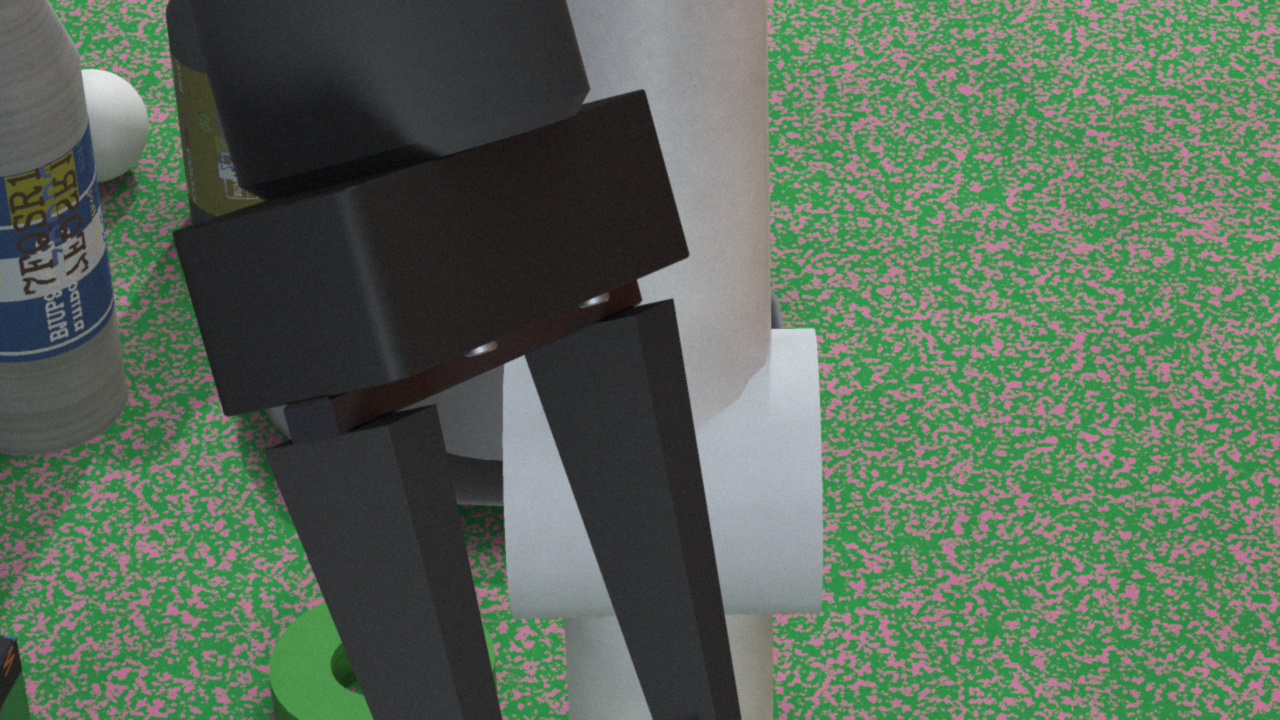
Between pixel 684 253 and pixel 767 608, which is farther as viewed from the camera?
pixel 767 608

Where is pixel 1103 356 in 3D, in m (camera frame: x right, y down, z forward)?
(0.163, -0.001, 1.254)

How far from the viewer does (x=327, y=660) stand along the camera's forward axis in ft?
3.64

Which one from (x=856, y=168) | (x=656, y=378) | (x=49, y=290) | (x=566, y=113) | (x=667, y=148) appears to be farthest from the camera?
(x=856, y=168)

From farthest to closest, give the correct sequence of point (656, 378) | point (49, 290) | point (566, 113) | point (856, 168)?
point (856, 168)
point (49, 290)
point (656, 378)
point (566, 113)

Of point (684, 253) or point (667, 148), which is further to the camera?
point (667, 148)

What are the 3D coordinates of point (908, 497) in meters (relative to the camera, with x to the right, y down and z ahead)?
(0.090, 0.046, 1.194)

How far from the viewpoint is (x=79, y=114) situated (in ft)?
3.84

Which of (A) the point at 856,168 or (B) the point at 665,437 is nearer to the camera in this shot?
(B) the point at 665,437

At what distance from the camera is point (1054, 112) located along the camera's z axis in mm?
1379

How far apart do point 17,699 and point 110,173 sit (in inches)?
11.69

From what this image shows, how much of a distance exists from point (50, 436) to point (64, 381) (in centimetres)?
2.3

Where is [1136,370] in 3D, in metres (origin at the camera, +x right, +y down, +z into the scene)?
(0.174, 0.004, 1.247)

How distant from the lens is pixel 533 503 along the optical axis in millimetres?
905

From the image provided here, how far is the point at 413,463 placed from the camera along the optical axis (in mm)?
510

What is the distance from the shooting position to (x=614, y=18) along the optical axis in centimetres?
86.5

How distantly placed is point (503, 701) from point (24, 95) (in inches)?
9.76

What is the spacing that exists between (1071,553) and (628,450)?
0.61m

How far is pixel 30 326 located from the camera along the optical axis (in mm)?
1193

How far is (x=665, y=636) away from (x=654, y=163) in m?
0.08

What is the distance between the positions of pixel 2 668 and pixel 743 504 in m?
0.29

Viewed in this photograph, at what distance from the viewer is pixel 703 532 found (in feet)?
1.90

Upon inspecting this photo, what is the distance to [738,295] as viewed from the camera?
0.90m
